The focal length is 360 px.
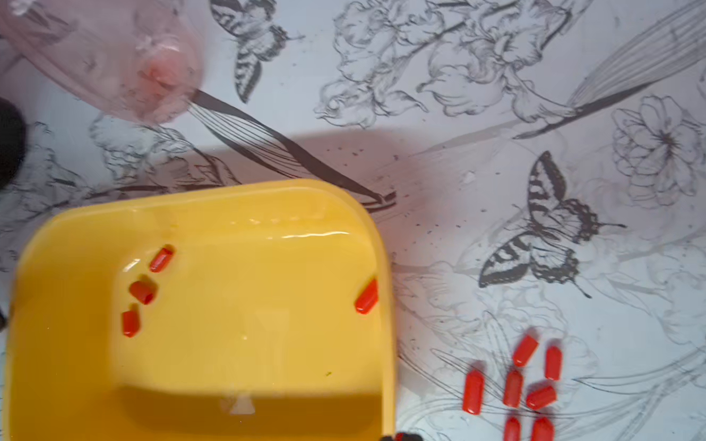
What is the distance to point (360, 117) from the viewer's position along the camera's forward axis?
271 mm

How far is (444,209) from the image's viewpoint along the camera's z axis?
0.238m

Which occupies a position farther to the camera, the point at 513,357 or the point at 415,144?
the point at 415,144

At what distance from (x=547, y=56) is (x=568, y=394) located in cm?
20.4

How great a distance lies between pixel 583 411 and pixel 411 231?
148 mm

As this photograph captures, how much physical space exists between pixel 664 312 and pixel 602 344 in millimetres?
39

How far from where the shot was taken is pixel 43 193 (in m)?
0.359

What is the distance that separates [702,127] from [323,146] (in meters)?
0.245

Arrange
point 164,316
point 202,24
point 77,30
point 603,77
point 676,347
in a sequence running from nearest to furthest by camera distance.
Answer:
point 676,347, point 603,77, point 77,30, point 164,316, point 202,24

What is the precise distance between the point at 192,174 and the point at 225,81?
7.4 centimetres

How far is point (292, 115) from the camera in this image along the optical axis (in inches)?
11.41

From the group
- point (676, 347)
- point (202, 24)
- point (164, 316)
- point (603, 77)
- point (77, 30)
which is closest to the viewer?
point (676, 347)

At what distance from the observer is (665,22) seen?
0.213 m

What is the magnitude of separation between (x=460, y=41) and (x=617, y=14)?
0.333 ft

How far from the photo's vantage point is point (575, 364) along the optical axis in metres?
0.194

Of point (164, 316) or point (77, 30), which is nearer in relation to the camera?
point (77, 30)

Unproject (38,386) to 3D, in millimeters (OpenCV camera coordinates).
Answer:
(-202, 102, 254)

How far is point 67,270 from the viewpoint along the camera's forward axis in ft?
0.896

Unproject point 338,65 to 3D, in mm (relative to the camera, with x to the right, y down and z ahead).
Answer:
(-8, -108, 284)

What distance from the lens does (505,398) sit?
7.78 inches

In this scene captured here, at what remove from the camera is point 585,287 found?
0.656 ft

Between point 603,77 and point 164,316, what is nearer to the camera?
point 603,77

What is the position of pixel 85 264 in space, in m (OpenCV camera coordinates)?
(-0.187, 0.031, 0.281)
